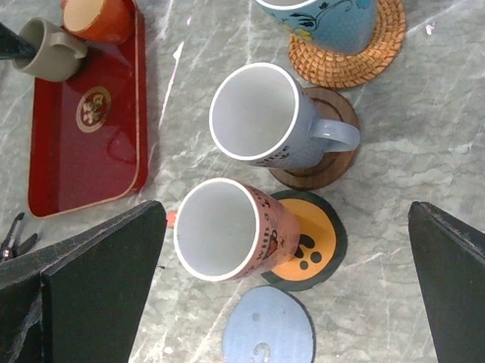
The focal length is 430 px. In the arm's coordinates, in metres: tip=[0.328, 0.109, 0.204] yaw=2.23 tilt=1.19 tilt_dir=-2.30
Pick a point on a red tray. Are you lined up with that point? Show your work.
Red tray: pixel (87, 161)
Where the gripper would land if it went straight down: (404, 246)
Gap right in the picture ≈ -0.344 m
Gap up in the picture ≈ 0.103 m
Picture right, in the arm's axes = (cos(yaw), sin(yaw)) = (cos(2.23), sin(2.23)) = (-0.612, 0.790)
Picture up, in the arm's axes = (-sin(yaw), cos(yaw)) = (-0.790, -0.612)
Move = gap right · picture right + gap up · picture up = -0.344 · (-0.612, 0.790) + 0.103 · (-0.790, -0.612) = (0.129, -0.335) m
New position = tip + move = (0.328, 0.109) + (0.129, -0.335) = (0.457, -0.226) m
Length of the move = √(0.129² + (-0.335)²) = 0.359 m
Lined up (within 0.02 m)? 0.359 ≥ 0.02, so no
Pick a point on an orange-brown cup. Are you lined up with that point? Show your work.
Orange-brown cup: pixel (96, 14)
Where the gripper would land if it went straight down: (404, 246)
Gap right in the picture ≈ -0.286 m
Gap up in the picture ≈ 0.241 m
Picture right, in the arm's axes = (cos(yaw), sin(yaw)) = (cos(2.23), sin(2.23)) = (-0.612, 0.790)
Picture up, in the arm's axes = (-sin(yaw), cos(yaw)) = (-0.790, -0.612)
Move = gap right · picture right + gap up · picture up = -0.286 · (-0.612, 0.790) + 0.241 · (-0.790, -0.612) = (-0.015, -0.373) m
New position = tip + move = (0.328, 0.109) + (-0.015, -0.373) = (0.313, -0.264) m
Length of the move = √((-0.015)² + (-0.373)²) = 0.373 m
Lined up (within 0.02 m)? 0.373 ≥ 0.02, so no
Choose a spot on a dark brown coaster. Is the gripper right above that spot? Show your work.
Dark brown coaster: pixel (301, 179)
Where the gripper would land if it went straight down: (404, 246)
Gap right in the picture ≈ -0.079 m
Gap up in the picture ≈ 0.058 m
Picture right, in the arm's axes = (cos(yaw), sin(yaw)) = (cos(2.23), sin(2.23)) = (-0.612, 0.790)
Picture up, in the arm's axes = (-sin(yaw), cos(yaw)) = (-0.790, -0.612)
Move = gap right · picture right + gap up · picture up = -0.079 · (-0.612, 0.790) + 0.058 · (-0.790, -0.612) = (0.003, -0.098) m
New position = tip + move = (0.328, 0.109) + (0.003, -0.098) = (0.331, 0.011) m
Length of the move = √(0.003² + (-0.098)²) = 0.098 m
Lined up (within 0.02 m)? 0.098 ≥ 0.02, so no
